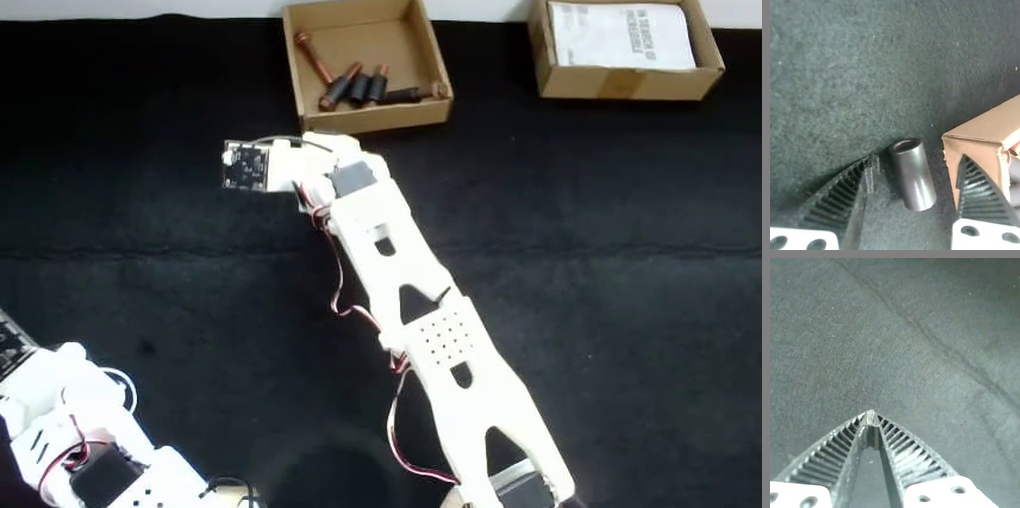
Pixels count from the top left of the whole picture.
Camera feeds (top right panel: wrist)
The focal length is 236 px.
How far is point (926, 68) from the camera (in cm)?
14.6
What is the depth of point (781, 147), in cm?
10.4
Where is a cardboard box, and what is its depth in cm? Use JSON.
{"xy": [997, 130], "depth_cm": 14.9}
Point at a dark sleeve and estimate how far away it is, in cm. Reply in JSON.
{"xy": [913, 176], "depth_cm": 12.9}
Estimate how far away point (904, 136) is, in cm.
14.3
